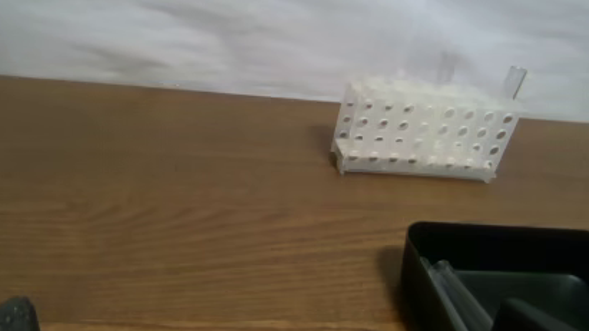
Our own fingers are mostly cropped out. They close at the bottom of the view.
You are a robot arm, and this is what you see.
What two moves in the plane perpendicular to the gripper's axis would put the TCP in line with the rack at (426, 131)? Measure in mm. Shift 159 mm to the right and 115 mm down.
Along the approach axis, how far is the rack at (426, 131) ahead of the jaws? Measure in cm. Around 37.5 cm forward.
